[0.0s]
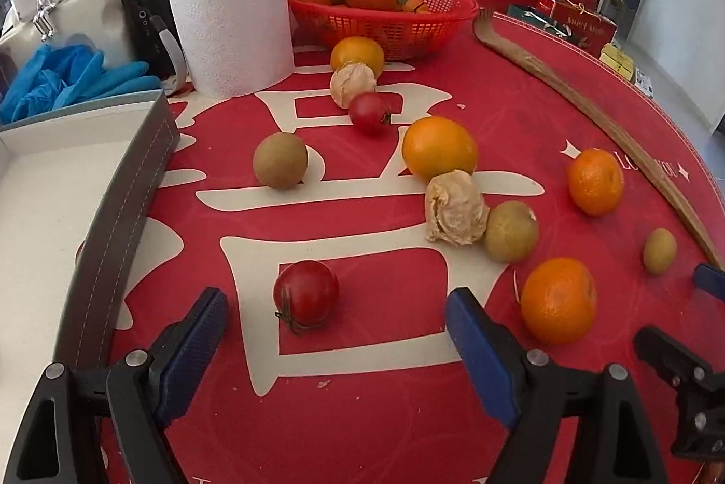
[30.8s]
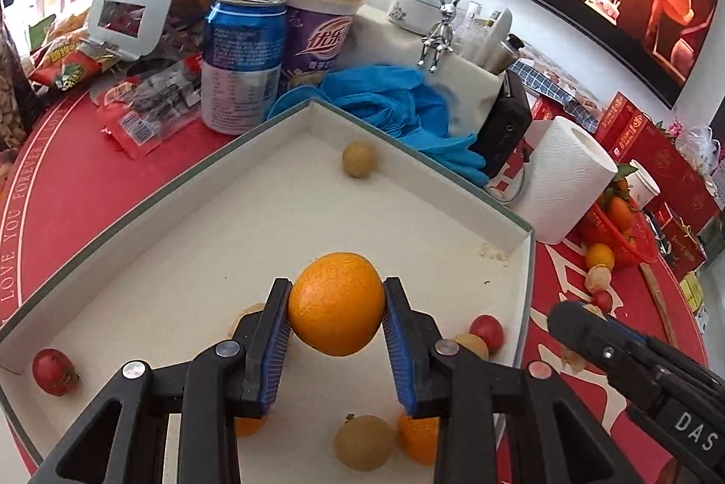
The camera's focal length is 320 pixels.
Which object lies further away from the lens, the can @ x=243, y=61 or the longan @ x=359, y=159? longan
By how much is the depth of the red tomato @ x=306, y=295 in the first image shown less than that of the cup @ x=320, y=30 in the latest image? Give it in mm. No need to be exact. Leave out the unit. 123
